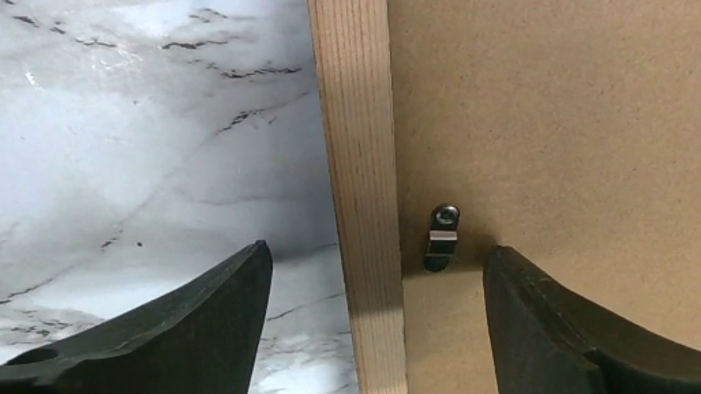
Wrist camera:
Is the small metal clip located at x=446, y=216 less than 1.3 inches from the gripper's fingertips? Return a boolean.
True

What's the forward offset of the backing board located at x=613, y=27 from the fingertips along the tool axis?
Around 1.0 inches to go.

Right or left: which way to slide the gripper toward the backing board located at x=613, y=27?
The answer is right.

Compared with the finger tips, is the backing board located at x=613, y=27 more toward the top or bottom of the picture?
The backing board located at x=613, y=27 is closer to the top edge than the finger tips.

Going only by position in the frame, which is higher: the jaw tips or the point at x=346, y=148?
The point at x=346, y=148 is higher in the frame.

